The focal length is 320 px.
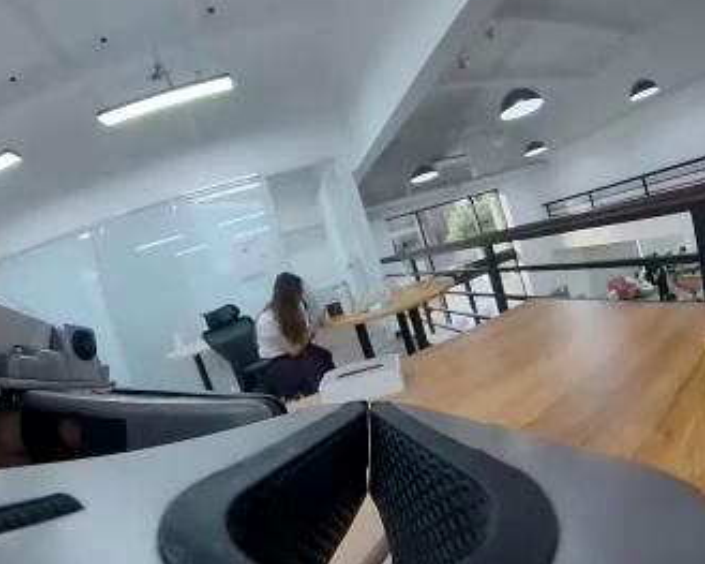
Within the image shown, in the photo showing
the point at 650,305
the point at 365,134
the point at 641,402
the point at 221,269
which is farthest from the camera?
the point at 221,269

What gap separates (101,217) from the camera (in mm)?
3097

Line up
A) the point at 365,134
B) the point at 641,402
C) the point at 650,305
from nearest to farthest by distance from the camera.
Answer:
1. the point at 641,402
2. the point at 650,305
3. the point at 365,134

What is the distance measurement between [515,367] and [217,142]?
3.662 meters

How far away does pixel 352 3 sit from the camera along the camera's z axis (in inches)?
88.32

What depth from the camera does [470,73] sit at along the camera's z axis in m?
4.073

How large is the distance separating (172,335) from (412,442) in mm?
3801

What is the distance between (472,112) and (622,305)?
206.72 inches

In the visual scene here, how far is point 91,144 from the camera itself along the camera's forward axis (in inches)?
118.11

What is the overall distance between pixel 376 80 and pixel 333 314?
1.970 meters

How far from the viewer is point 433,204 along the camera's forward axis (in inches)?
226.54

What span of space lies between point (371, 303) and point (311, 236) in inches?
73.83

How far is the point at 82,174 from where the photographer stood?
3.014m

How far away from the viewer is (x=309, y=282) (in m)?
3.740

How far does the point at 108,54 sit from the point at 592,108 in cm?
730.9

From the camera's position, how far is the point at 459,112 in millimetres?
4755

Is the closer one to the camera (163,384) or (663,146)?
(163,384)

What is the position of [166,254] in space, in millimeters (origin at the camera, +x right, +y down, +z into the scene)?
(-2038, -269, 3279)

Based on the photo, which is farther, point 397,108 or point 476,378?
point 397,108

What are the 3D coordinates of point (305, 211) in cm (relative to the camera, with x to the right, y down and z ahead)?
(-55.9, -82.3, 371.3)

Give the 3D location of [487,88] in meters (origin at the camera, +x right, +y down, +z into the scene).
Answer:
(2.145, -3.038, 4.338)

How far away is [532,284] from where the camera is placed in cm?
482.2
